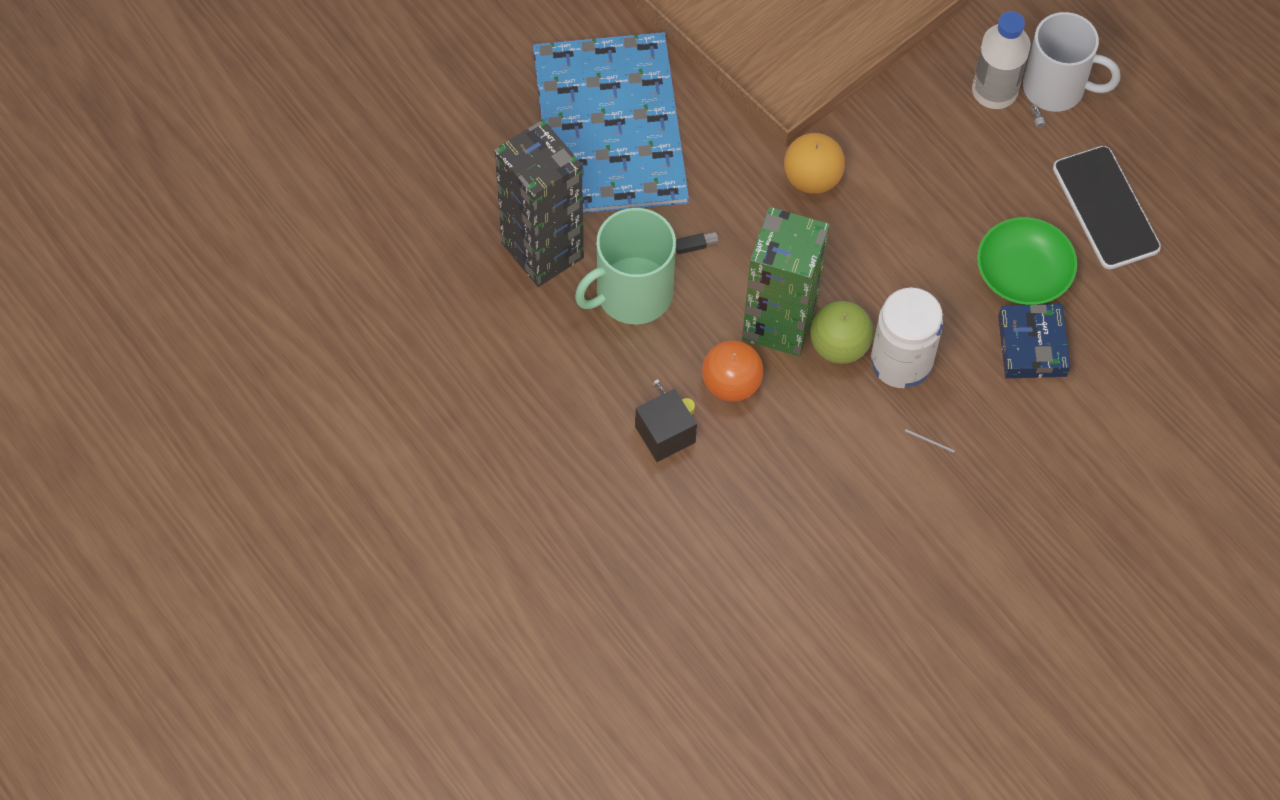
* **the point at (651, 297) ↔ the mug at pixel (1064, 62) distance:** 2 feet
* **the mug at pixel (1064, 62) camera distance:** 10 feet
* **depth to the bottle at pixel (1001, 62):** 10 feet
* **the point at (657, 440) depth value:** 9 feet
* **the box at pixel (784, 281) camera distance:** 9 feet
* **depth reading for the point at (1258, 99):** 10 feet
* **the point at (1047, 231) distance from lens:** 10 feet
